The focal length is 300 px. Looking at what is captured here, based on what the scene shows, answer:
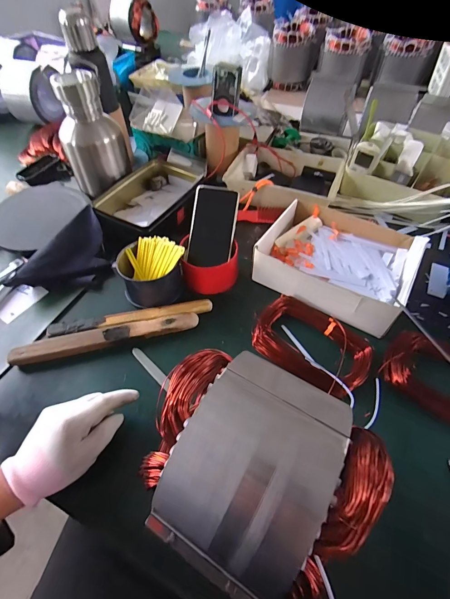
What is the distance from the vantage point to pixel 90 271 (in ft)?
1.791

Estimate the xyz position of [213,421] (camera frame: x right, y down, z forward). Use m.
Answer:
(-0.008, 0.086, 0.212)

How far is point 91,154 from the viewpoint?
0.617 metres

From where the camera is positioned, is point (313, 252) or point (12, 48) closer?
point (313, 252)

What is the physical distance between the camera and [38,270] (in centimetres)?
51.4

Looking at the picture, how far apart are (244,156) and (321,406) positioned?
673 mm

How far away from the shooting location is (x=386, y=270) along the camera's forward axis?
520 millimetres

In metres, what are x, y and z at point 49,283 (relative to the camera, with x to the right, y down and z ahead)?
(-0.307, -0.028, 0.528)

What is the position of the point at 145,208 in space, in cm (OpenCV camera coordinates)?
(-17.5, -20.0, 66.1)

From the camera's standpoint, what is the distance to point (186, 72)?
2.793ft

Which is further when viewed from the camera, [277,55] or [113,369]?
[277,55]

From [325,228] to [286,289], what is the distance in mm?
160

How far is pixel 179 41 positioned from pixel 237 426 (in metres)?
1.923

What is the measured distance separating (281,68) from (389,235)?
3.039ft

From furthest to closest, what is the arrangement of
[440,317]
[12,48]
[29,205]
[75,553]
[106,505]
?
[12,48] → [29,205] → [440,317] → [75,553] → [106,505]

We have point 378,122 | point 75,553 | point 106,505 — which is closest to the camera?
point 106,505

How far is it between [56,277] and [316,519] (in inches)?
20.53

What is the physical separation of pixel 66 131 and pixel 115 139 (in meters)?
0.094

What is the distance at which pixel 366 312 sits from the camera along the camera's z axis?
0.453 meters

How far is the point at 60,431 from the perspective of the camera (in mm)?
337

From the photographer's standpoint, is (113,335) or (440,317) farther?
(440,317)

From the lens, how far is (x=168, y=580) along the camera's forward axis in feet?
1.002

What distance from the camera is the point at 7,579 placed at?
0.889 meters
